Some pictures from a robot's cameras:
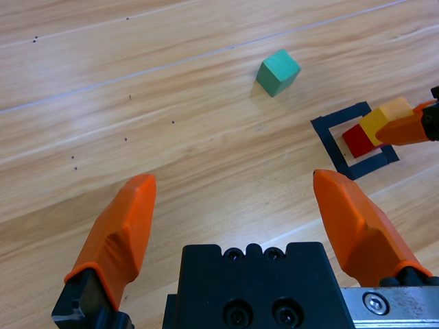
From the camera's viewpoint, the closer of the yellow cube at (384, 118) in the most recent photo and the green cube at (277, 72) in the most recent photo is the yellow cube.
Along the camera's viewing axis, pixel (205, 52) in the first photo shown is 408 mm out.
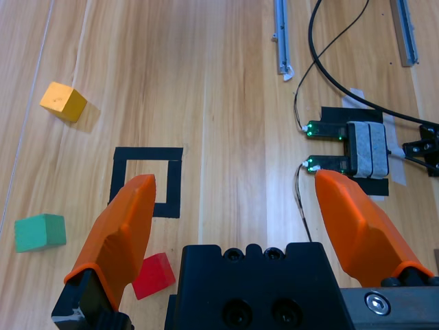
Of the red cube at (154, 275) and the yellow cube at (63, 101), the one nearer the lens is the red cube.
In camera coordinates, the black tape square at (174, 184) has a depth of 383 mm.
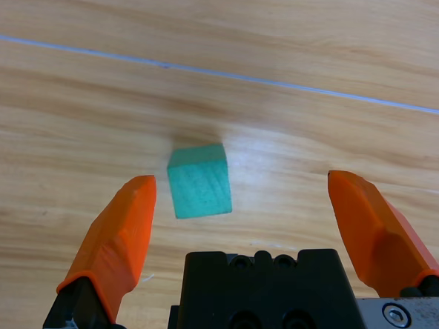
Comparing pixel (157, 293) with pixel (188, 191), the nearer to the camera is pixel (188, 191).
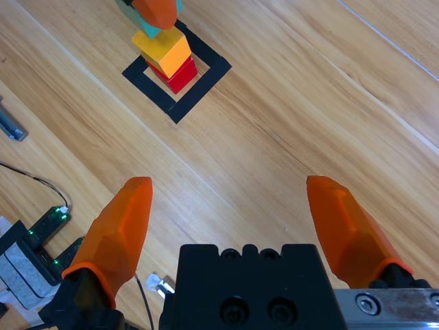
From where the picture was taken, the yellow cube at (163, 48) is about 265 mm away.
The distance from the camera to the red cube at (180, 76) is 315 mm.
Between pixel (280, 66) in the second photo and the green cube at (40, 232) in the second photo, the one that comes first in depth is the green cube at (40, 232) in the second photo.
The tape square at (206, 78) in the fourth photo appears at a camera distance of 343 mm.
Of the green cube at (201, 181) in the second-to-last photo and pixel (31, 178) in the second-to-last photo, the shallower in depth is the green cube at (201, 181) in the second-to-last photo.
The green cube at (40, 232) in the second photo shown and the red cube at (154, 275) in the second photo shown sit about 155 mm from each other.
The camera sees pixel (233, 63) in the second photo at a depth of 429 mm.
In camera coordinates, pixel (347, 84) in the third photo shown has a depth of 222 mm.
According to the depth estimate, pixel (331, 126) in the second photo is 378 mm from the camera.
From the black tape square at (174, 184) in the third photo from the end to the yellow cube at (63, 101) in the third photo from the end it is 200 mm.
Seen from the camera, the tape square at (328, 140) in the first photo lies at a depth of 390 mm.
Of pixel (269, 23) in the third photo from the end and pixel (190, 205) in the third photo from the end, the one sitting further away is pixel (269, 23) in the third photo from the end.
